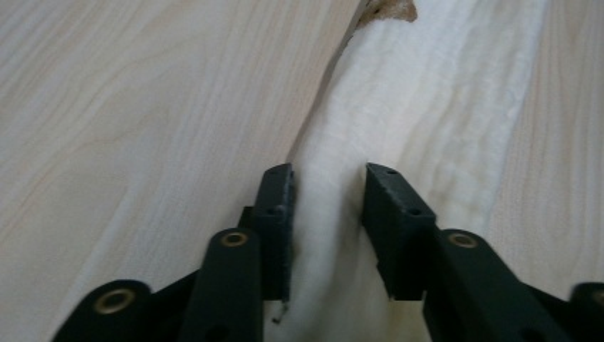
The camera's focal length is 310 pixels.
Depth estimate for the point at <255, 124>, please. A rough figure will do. ~0.12 m
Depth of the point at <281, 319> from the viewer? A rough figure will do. ~0.08 m
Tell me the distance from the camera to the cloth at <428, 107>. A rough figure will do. ~0.12 m
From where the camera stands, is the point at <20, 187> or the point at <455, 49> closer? the point at <20, 187>
